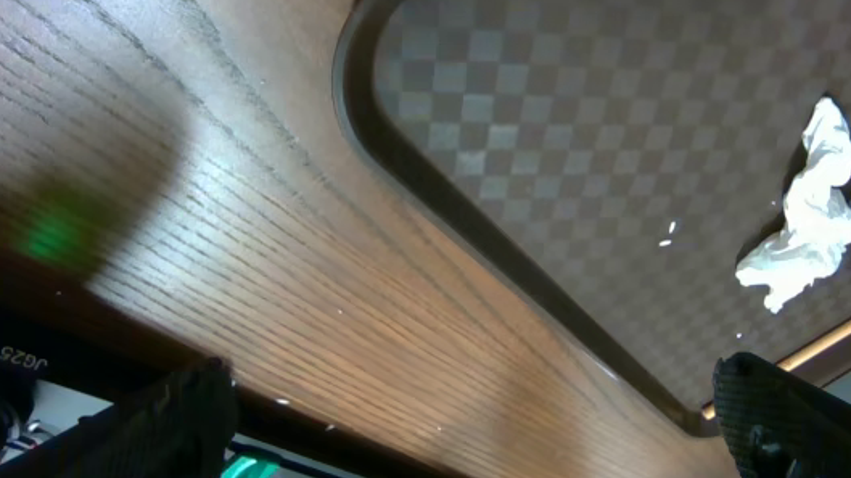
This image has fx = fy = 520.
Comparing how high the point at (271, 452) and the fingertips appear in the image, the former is lower.
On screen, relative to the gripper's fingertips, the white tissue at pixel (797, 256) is higher.
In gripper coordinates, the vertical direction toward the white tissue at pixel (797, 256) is down.
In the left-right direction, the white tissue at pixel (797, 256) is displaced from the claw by 0.183m right.
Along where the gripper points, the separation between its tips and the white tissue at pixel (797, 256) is 0.175m.
